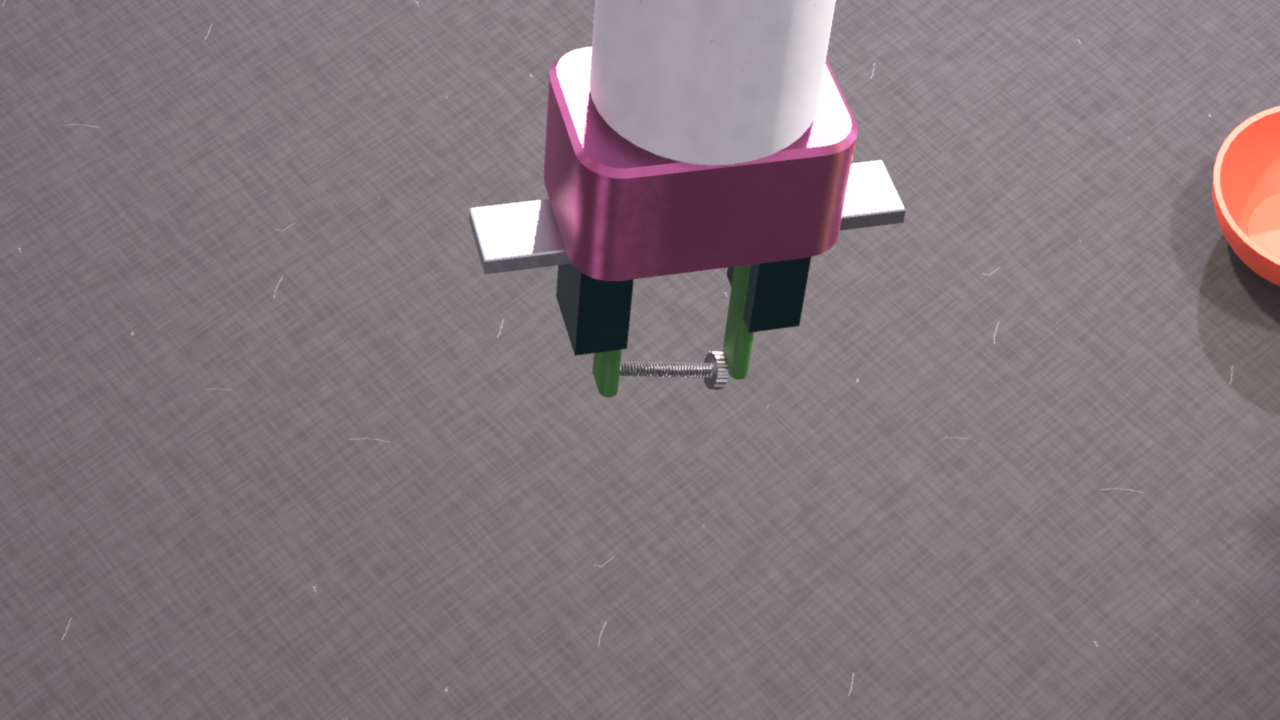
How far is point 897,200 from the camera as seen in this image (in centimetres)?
69.0

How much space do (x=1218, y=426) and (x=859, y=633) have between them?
8.27 inches

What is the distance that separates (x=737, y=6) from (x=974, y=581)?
55.0 centimetres

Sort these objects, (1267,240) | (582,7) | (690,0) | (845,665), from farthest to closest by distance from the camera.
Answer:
(582,7), (1267,240), (845,665), (690,0)

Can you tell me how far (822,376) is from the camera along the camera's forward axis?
114.9cm

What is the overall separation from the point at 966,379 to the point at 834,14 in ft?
0.793

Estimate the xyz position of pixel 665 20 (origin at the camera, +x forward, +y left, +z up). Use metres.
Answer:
(0.595, -0.006, 0.086)

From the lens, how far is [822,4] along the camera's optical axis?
1.984 ft

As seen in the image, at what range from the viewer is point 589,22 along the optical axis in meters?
1.274

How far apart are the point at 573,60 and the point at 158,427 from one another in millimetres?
537

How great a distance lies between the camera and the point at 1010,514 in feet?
3.630

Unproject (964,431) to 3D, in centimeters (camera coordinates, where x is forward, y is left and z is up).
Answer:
(113.1, -15.7, -3.4)

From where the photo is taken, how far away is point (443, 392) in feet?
3.758

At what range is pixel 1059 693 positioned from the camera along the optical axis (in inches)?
41.58

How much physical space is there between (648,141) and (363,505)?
51.9 centimetres

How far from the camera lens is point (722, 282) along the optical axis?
118.0 centimetres

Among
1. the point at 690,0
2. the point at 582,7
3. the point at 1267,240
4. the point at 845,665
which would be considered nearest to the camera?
the point at 690,0

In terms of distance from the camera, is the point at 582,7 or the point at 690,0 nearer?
the point at 690,0

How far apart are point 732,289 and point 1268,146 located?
0.567 metres

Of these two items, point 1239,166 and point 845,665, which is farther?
point 1239,166

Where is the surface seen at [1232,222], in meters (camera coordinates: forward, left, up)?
(1.143, -0.289, 0.067)

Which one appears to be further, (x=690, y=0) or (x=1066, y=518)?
(x=1066, y=518)

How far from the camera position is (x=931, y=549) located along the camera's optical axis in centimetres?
109.6
